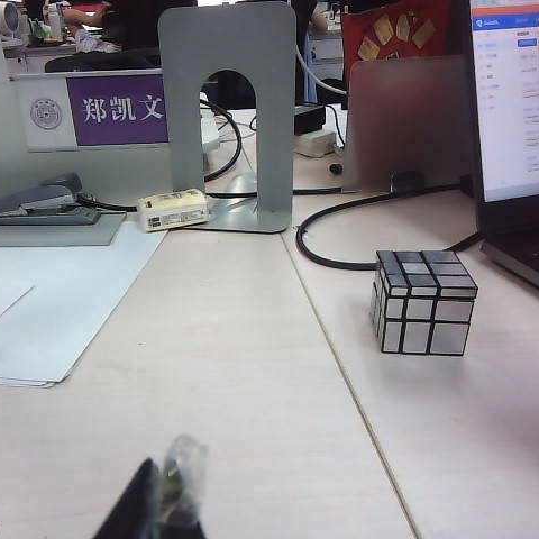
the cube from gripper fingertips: 30.2 centimeters
